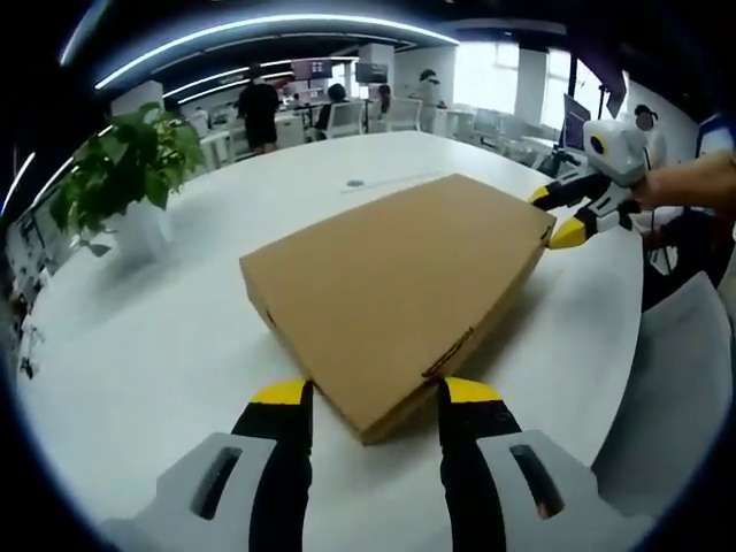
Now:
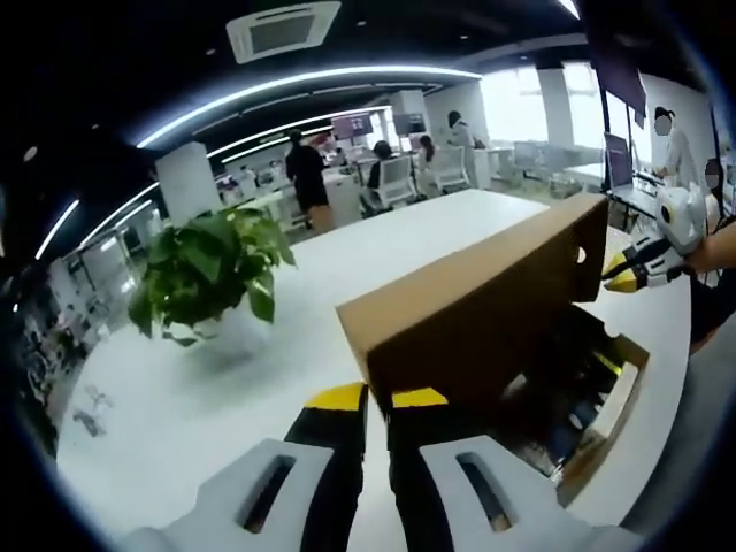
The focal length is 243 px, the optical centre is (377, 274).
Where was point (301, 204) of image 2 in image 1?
[250, 142]
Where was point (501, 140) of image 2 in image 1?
[465, 105]
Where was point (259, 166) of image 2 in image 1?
[215, 107]
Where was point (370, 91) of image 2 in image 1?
[340, 40]
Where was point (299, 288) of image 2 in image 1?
[212, 198]
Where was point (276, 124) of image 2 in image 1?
[238, 66]
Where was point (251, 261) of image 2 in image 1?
[161, 157]
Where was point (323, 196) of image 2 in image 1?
[273, 136]
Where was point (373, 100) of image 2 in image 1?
[342, 50]
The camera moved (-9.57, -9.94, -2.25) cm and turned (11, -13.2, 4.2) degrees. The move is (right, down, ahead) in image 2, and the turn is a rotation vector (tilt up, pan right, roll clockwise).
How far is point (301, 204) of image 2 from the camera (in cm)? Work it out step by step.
Match in image 1: (250, 142)
Lens distortion: too large to triangulate
Estimated depth ~ 264.2 cm
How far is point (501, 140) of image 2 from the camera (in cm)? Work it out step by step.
Match in image 1: (465, 105)
Lens distortion: too large to triangulate
Estimated depth ~ 423.2 cm
